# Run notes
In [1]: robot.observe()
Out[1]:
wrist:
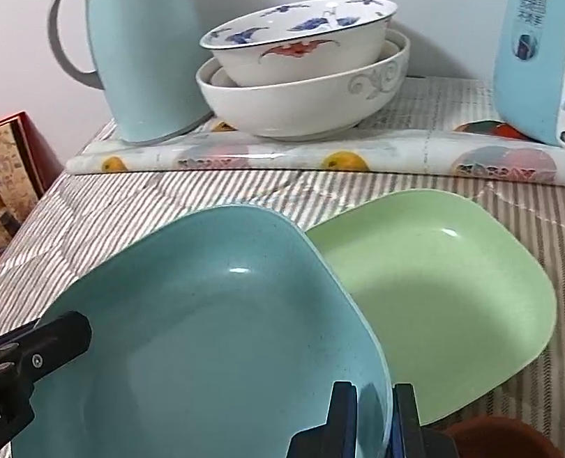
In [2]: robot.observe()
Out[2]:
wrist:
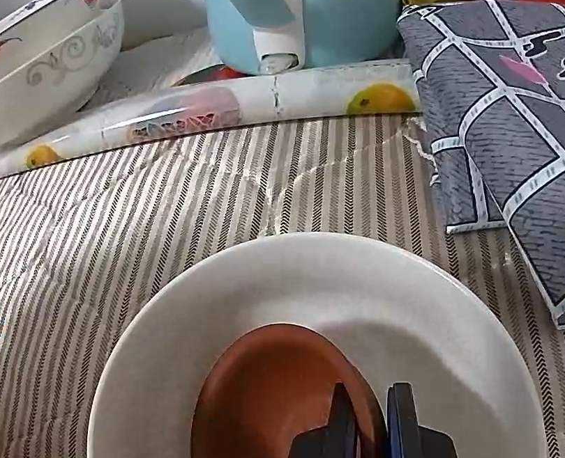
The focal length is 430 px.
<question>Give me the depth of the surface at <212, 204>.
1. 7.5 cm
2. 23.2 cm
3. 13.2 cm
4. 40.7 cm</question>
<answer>2</answer>
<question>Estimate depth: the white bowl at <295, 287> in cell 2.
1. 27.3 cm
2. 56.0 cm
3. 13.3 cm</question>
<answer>3</answer>
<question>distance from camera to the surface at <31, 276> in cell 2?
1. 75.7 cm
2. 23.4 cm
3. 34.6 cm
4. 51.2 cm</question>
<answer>2</answer>
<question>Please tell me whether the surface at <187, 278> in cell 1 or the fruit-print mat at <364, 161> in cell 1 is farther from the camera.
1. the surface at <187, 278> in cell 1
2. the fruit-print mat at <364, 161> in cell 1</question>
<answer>2</answer>
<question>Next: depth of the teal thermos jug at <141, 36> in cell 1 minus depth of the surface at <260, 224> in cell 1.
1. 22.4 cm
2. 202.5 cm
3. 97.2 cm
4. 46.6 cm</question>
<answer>1</answer>
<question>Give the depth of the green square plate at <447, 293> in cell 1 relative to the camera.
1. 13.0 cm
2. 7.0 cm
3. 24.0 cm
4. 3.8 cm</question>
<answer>3</answer>
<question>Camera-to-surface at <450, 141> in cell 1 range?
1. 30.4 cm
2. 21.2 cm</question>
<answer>1</answer>
